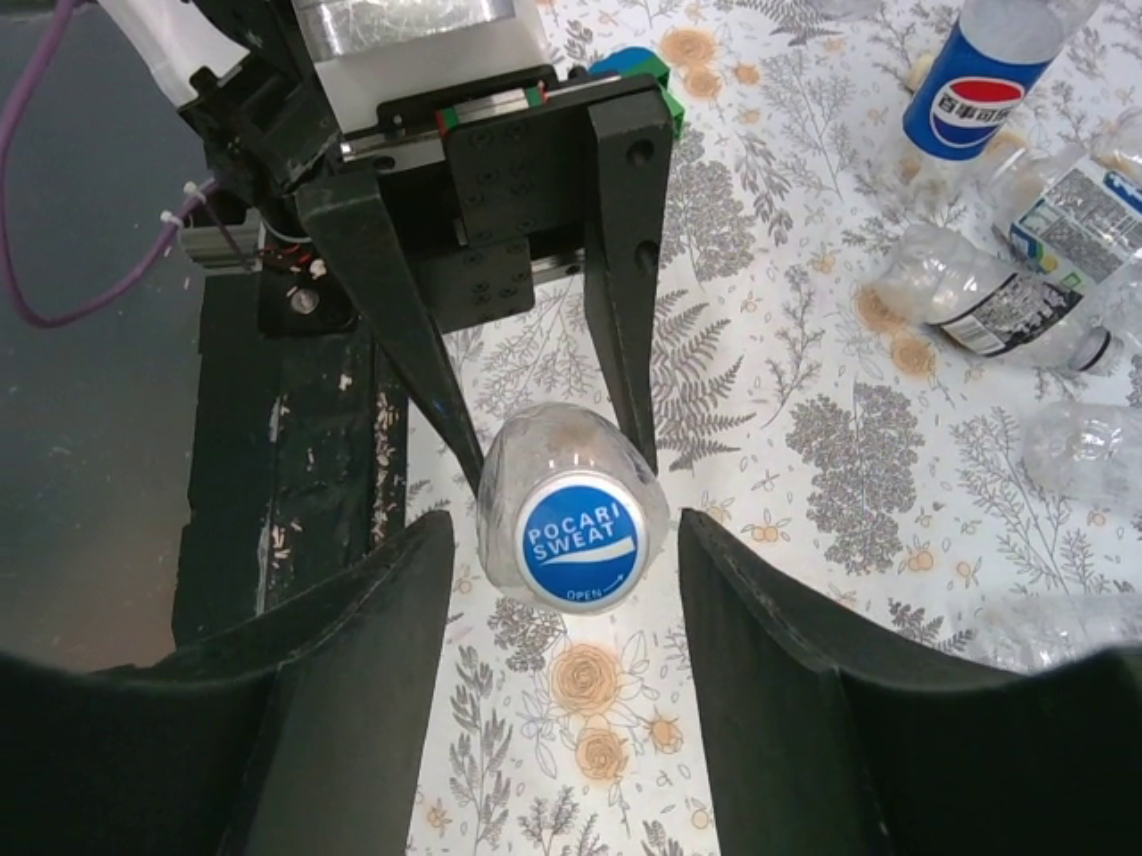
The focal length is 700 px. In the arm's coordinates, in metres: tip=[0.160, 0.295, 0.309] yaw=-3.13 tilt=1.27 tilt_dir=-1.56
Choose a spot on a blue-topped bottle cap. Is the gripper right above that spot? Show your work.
Blue-topped bottle cap: pixel (580, 526)
Where the gripper would land: (565, 525)
Gap right in the image ≈ 0.003 m
Gap up in the image ≈ -0.001 m
Image right, in the arm's axes = (cos(yaw), sin(yaw)) = (cos(-3.13), sin(-3.13)) = (-1.000, -0.012)
Image up, in the arm's axes = (-sin(yaw), cos(yaw)) = (0.012, -1.000)
Move = gap right × image right + gap up × image up = 0.003 × (-1.000, -0.012) + (-0.001) × (0.012, -1.000) = (-0.003, 0.001) m
New position = tip + move = (0.160, 0.295) + (-0.003, 0.001) = (0.157, 0.296) m
Length of the move = √((-0.003)² + 0.001²) = 0.003 m
Lined up (within 0.02 m)? 0.003 < 0.02, so yes
